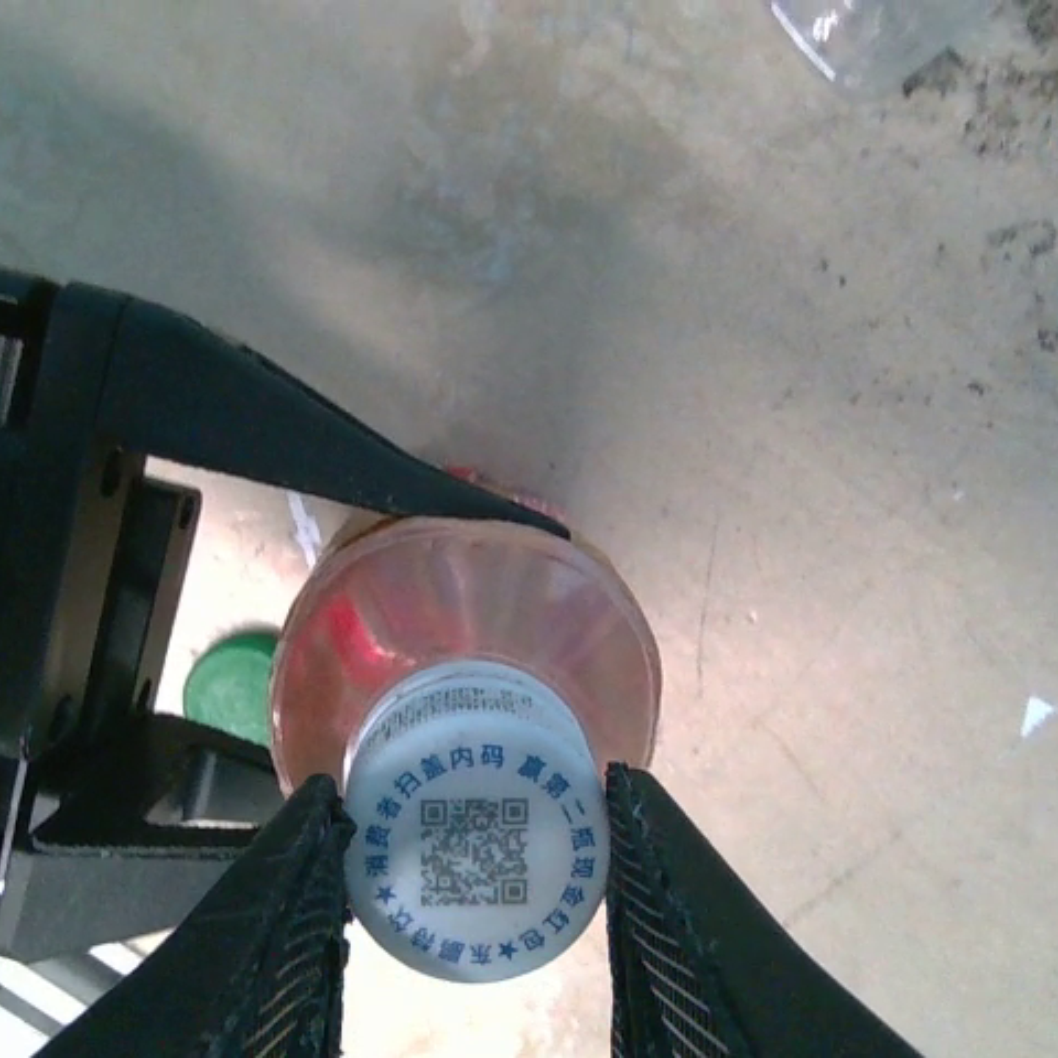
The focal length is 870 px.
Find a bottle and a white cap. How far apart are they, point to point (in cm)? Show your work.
Bottle: pixel (532, 695), depth ≈ 9.6 cm
White cap: pixel (477, 805), depth ≈ 9.1 cm
Difference across the image ≈ 1.2 cm
Depth difference = 9.6 − 9.1 = 0.5 cm
Distance = √(difference across the image² + depth difference²) = √(1.2² + 0.5²) = 1.3 cm
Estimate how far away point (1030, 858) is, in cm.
28.1
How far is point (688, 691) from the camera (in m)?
0.278
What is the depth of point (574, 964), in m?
0.065
